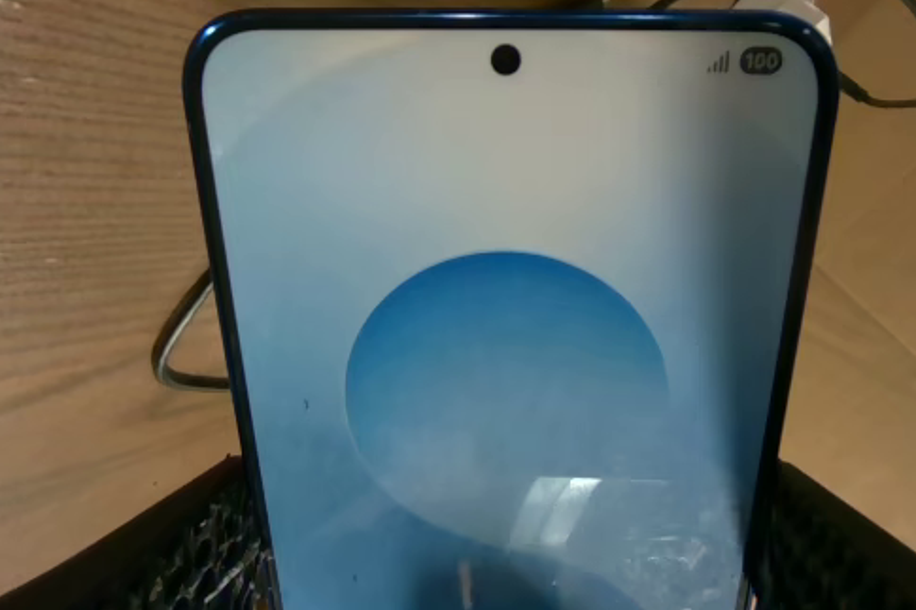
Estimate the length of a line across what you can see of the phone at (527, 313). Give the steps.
Physical size ≈ 7.3 cm
Opposite edges: (220, 312), (800, 315)
Size in the image = √((800 − 220)² + (315 − 312)²) = 580 px
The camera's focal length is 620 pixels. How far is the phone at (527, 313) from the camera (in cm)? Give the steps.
Depth = focal length × physical size ÷ size in the image = 620 × 7.3 ÷ 580 = 7.8 cm
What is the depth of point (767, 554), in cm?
8.8
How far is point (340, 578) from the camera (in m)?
0.089
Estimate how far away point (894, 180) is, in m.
0.724
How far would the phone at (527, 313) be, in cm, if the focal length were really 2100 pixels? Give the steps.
Depth = focal length × physical size ÷ size in the image = 2100 × 7.3 ÷ 580 = 26.4 cm
